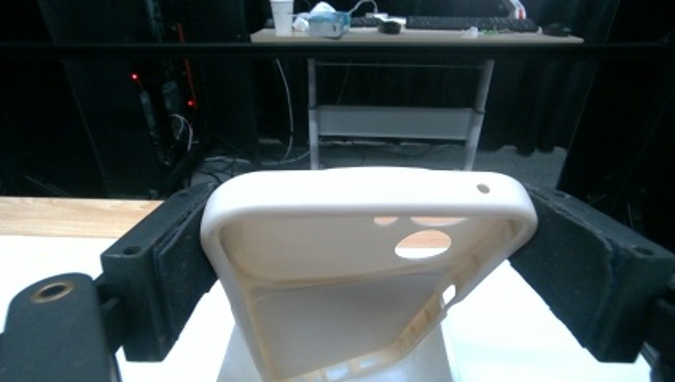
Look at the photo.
<question>Of point (210, 121) and point (621, 222), which lies nearer to the camera?
A: point (621, 222) B: point (210, 121)</question>
<answer>A</answer>
<question>What's nearer the camera in this picture, point (440, 97) or point (273, 229)?
A: point (440, 97) B: point (273, 229)</question>
<answer>B</answer>
<question>What's the camera's distance to point (158, 284)?
A: 0.066 m B: 0.032 m C: 0.097 m D: 0.046 m</question>
<answer>A</answer>
<question>Guess how far point (273, 66) is from the lens.
A: 0.841 m B: 0.418 m C: 3.407 m D: 1.693 m</question>
<answer>D</answer>
